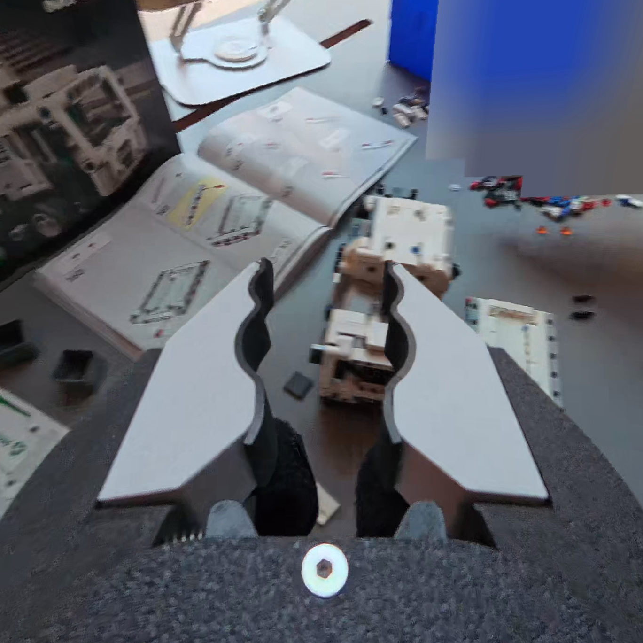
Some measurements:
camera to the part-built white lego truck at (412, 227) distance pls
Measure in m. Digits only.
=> 0.240
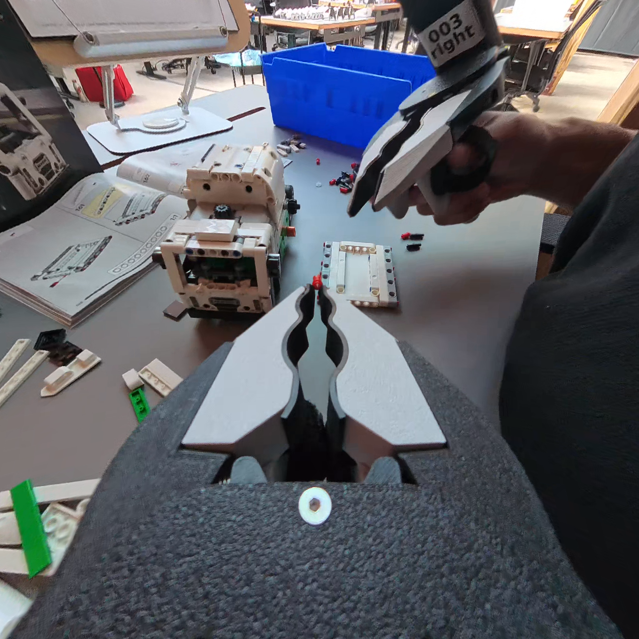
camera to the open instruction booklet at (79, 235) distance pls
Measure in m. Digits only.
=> 0.292
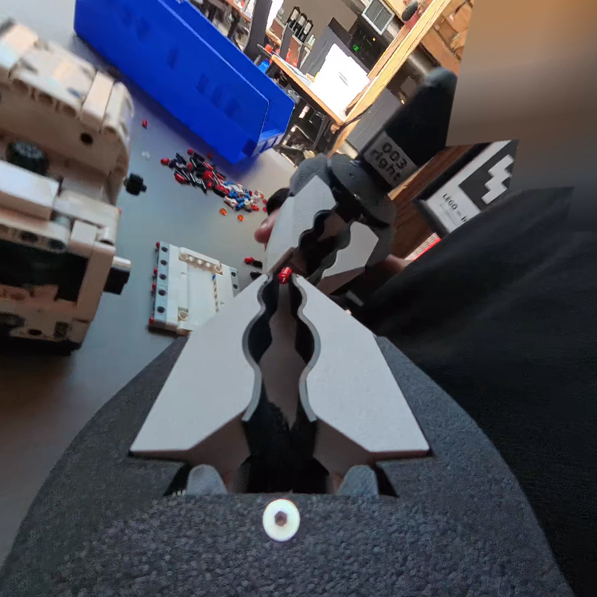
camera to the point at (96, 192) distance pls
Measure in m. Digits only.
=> 0.138
